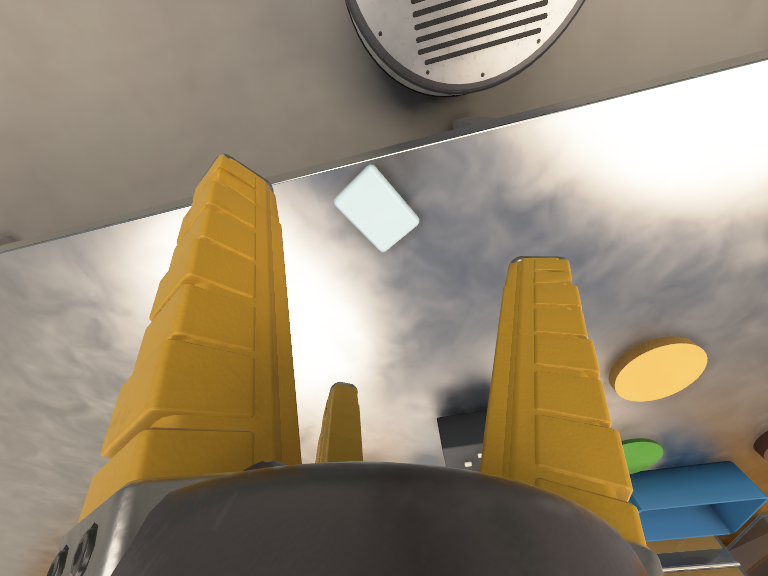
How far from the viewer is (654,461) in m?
0.510

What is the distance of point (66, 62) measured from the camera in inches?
34.13

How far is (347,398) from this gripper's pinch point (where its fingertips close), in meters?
0.056

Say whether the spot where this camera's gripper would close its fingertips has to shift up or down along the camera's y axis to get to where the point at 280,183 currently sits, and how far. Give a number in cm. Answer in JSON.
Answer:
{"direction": "up", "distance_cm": 10.0}

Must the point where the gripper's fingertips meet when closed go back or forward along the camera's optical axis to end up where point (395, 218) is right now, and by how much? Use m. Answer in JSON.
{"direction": "forward", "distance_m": 0.134}

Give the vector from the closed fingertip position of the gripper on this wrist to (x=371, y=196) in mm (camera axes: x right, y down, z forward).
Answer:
(-7, -86, 124)

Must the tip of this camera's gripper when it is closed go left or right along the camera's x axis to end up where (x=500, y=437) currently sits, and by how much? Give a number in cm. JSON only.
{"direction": "right", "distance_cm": 2.9}

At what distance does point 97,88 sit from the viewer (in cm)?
90.1

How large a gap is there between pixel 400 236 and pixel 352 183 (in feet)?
0.214

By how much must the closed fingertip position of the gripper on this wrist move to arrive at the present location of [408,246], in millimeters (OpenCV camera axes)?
(29, -47, 164)

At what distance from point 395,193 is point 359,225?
0.044m

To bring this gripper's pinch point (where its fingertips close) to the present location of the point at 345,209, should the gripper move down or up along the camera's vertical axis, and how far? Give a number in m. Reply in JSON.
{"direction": "up", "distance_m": 0.076}

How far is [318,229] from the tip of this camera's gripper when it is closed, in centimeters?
17.7

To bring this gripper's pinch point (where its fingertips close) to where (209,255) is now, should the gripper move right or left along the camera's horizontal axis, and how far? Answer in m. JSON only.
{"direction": "left", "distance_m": 0.033}

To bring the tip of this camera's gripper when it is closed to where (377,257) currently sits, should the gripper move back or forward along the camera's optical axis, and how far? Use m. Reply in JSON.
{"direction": "forward", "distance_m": 0.171}

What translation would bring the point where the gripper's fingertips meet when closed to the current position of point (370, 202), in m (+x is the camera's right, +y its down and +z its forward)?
(-0.008, -0.081, 0.126)

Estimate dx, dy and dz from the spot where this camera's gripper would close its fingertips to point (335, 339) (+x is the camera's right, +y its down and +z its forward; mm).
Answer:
(-57, 61, 230)

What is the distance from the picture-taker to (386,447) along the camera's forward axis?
0.492 m

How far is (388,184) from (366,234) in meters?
0.050

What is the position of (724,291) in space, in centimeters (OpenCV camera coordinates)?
(38.9, 0.4, 33.2)
